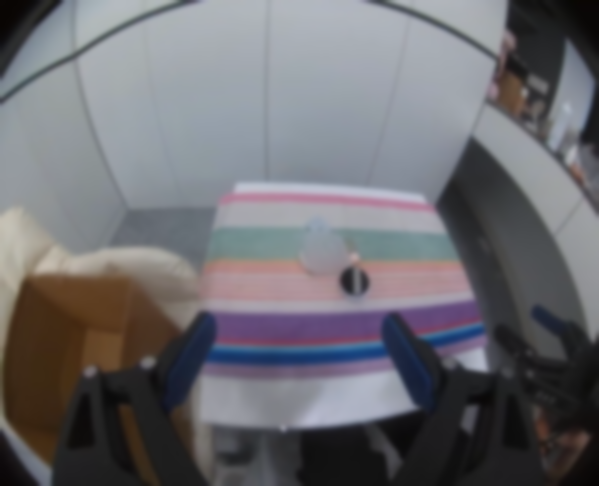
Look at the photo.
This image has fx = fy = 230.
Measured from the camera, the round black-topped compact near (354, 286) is 15 in away.
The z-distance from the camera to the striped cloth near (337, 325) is 14 in.
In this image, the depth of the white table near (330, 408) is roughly 11 in.
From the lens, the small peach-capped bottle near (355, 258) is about 17 in away.
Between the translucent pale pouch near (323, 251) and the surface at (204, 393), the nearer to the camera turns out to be the surface at (204, 393).
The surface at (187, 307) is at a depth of 16 in.
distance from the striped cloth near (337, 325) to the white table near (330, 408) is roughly 5 in
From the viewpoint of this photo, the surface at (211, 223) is 42 in away.
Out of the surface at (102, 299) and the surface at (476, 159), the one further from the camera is the surface at (476, 159).
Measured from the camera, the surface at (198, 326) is 4 in away.
